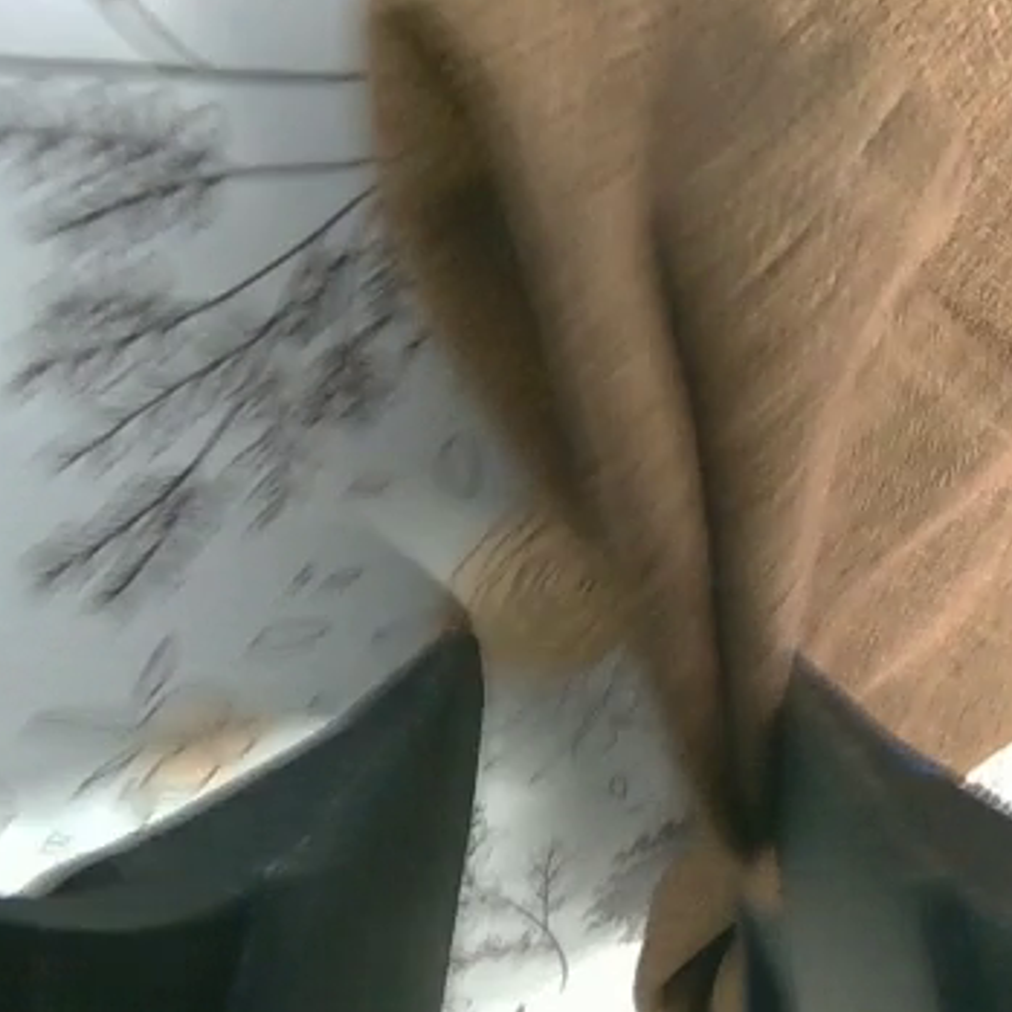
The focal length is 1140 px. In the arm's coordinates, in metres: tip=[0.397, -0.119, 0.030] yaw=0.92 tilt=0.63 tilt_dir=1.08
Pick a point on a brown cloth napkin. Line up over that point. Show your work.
Brown cloth napkin: pixel (923, 224)
Spot straight below the gripper: (561, 608)
Error right in the image: about 0.047 m
Error up in the image: about 0.049 m
Image right, in the arm's axes = (cos(yaw), sin(yaw)) = (cos(0.92), sin(0.92)) = (0.606, 0.796)
Image up, in the arm's axes = (-sin(yaw), cos(yaw)) = (-0.796, 0.606)
Move = error right * image right + error up * image up = 0.047 * (0.606, 0.796) + 0.049 * (-0.796, 0.606) = (-0.011, 0.067) m
Goal = tip + move = (0.397, -0.119) + (-0.011, 0.067) = (0.386, -0.052) m
Distance to move = sqrt((-0.011)^2 + 0.067^2) = 0.068 m
Lined up before the move (within 0.02 m)? 0.068 >= 0.02, so no
